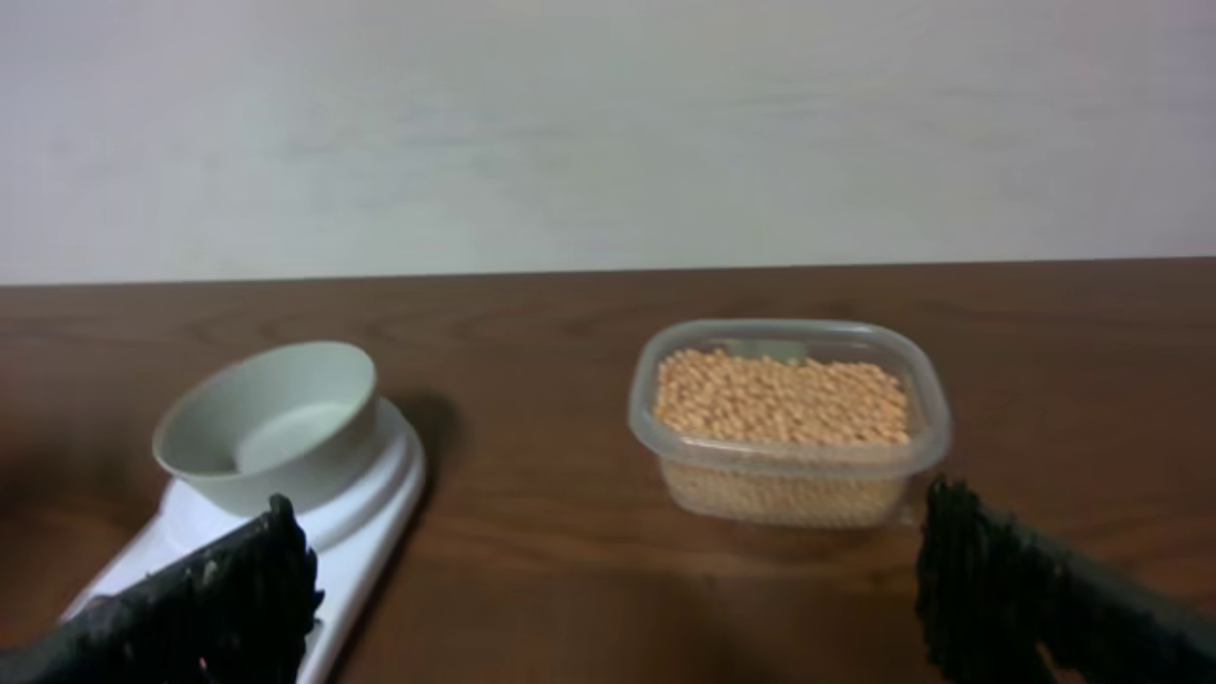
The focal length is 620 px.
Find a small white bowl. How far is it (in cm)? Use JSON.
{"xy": [268, 434], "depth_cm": 39.7}
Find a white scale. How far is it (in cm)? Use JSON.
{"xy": [352, 525], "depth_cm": 33.8}
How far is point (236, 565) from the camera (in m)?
0.080
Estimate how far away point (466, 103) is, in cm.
56.0
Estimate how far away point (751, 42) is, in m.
0.502
